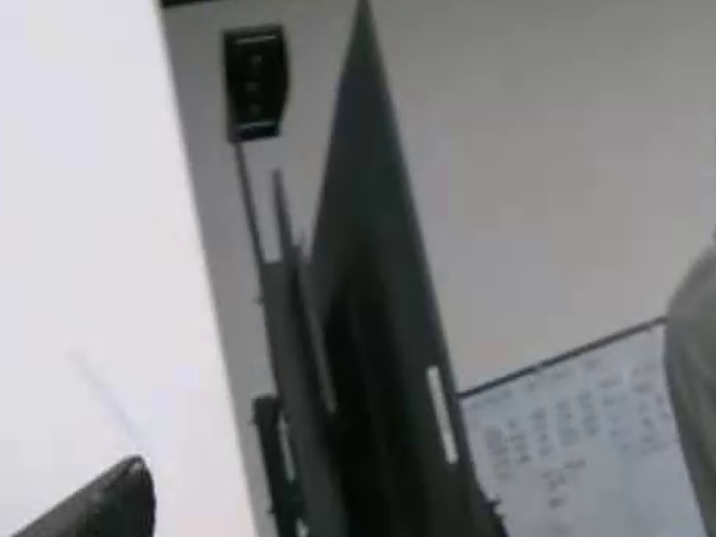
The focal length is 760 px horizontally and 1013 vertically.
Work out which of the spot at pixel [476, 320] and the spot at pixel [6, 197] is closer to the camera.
spot at pixel [6, 197]
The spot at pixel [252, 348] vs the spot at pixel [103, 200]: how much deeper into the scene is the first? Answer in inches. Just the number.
87
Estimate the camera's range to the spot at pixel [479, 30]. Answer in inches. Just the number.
136
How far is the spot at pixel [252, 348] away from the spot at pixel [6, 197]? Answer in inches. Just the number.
89
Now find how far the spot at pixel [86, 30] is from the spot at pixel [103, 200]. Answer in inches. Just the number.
6
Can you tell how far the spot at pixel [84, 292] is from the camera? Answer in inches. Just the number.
32
